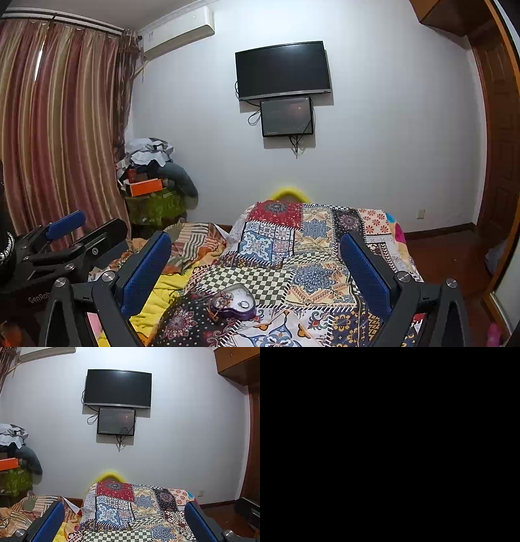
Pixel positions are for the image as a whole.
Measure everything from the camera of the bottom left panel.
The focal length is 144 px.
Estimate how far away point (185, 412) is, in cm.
157.7
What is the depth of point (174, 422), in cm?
158.9
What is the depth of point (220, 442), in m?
1.68
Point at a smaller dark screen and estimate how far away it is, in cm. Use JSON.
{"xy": [116, 422], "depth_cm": 147.3}
